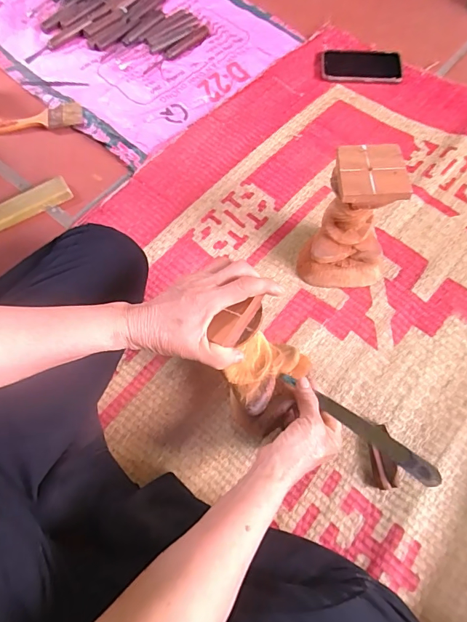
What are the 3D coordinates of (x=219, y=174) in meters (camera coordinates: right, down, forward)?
(-0.024, -0.228, 0.682)

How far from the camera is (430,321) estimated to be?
56.9cm

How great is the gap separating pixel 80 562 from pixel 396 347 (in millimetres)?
447

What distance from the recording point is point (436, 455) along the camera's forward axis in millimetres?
493

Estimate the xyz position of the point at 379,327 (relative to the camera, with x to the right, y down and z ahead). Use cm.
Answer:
(20.5, 2.3, 57.3)

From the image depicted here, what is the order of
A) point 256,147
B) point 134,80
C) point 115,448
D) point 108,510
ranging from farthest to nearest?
1. point 134,80
2. point 256,147
3. point 115,448
4. point 108,510

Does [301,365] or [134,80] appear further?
[134,80]

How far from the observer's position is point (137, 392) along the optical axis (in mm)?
551

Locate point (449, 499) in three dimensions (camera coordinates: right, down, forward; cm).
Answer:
(25.2, 22.0, 47.6)

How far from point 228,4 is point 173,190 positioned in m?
0.486

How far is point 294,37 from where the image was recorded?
2.627ft

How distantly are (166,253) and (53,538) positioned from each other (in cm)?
39.7

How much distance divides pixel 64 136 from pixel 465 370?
754 mm

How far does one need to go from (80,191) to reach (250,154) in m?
0.296

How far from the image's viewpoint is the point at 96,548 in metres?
0.389

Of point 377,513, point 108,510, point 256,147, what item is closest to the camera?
point 108,510

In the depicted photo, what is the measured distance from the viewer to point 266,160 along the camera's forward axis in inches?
27.08

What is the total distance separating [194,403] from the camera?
54.1cm

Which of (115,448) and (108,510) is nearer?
(108,510)

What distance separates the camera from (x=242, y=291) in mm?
391

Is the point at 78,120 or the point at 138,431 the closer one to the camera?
the point at 138,431

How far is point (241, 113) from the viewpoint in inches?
28.63

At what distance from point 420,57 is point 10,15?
851 millimetres
